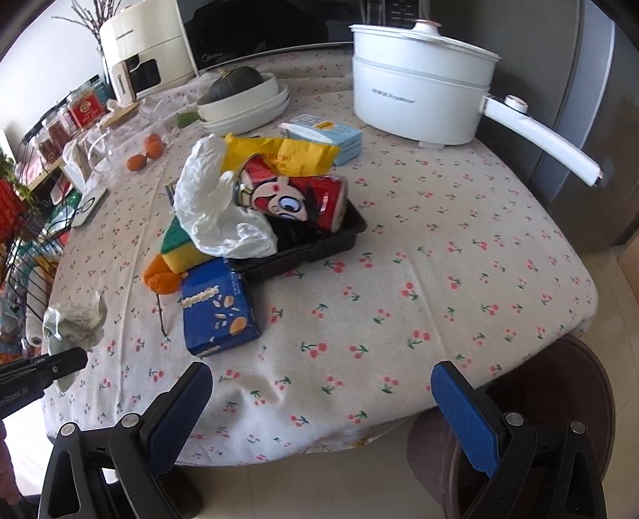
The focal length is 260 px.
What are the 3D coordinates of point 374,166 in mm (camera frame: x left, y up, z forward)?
(-70, 120, 317)

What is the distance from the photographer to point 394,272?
8.51 inches

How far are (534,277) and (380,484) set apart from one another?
420mm

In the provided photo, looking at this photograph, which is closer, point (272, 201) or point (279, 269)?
point (272, 201)

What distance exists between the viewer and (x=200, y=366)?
95 mm

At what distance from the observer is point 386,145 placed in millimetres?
353

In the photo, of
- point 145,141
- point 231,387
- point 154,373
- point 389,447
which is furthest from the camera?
point 145,141

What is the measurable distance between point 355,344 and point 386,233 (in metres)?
0.11

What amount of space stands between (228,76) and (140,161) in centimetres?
22.4

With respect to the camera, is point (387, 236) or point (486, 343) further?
point (387, 236)

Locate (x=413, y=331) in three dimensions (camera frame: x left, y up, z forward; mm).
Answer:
(-70, -52, 182)

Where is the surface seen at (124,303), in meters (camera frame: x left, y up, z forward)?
(0.220, -0.043, 0.235)

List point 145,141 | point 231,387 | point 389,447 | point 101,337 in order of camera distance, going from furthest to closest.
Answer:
point 145,141, point 389,447, point 101,337, point 231,387

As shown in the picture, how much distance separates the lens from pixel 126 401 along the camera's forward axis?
169mm

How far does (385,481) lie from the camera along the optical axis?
33.4 cm

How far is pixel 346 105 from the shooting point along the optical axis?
1.497 feet

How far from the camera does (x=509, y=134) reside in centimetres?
40.6

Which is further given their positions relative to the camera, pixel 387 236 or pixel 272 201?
pixel 387 236

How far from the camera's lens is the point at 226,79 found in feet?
1.18

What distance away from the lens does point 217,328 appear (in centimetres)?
18.4

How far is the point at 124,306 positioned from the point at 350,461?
43.4 cm

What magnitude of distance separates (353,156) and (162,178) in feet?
1.00

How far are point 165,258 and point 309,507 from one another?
1.553 feet
